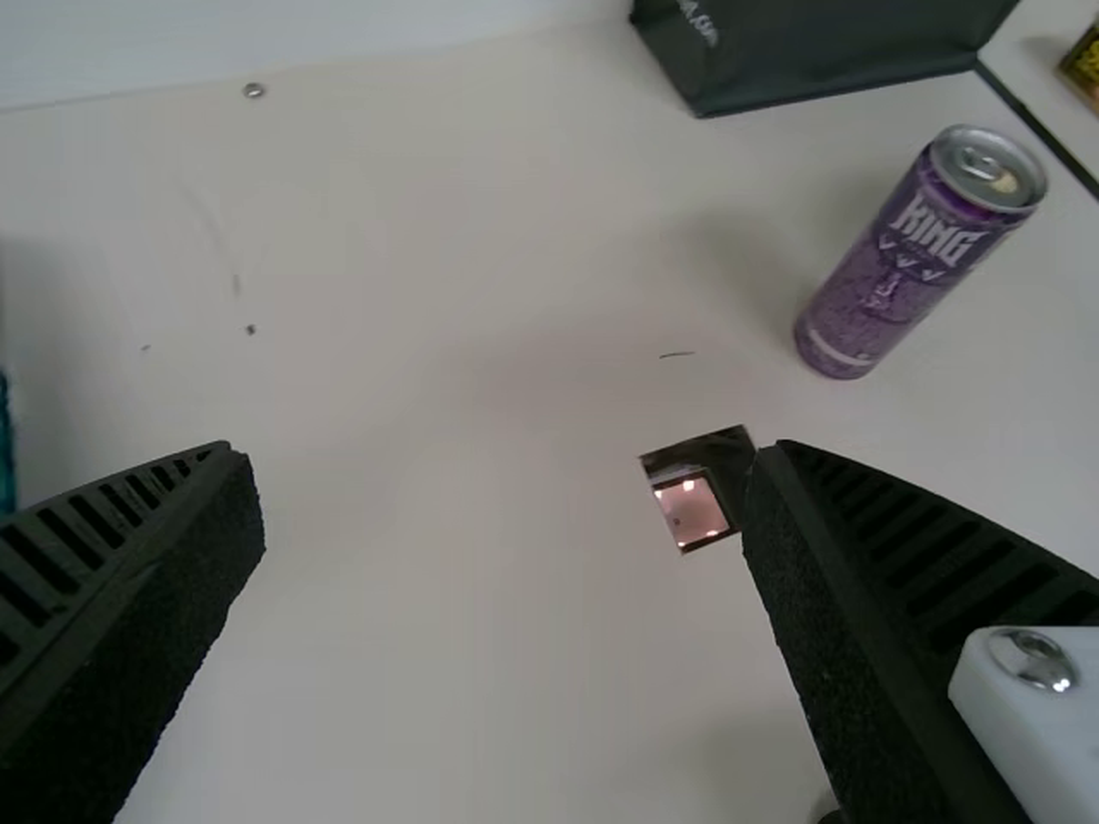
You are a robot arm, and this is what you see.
(1) Check the length of the can at column 919, row 256. Answer in centimetres. Leave out the unit.
Solution: 15.6
(2) How wide must the gripper open to fit around the can at column 919, row 256? Answer in centimetres. Leave out the unit.
Solution: 5.4
(3) For this image, determine the depth of the can at column 919, row 256. Answer in centimetres. Leave out the unit.
Solution: 32.3
